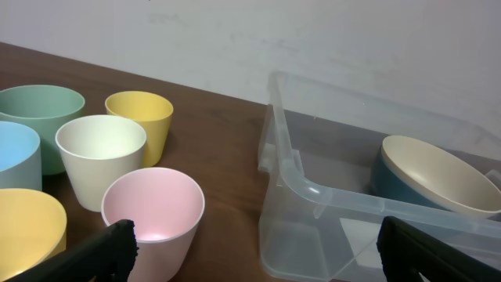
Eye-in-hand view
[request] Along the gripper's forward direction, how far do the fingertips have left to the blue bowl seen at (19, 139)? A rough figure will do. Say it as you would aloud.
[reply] fourteen centimetres
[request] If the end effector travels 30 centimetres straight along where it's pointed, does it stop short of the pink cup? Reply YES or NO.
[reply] NO
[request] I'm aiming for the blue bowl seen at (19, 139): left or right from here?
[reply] left
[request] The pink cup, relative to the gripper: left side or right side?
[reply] left
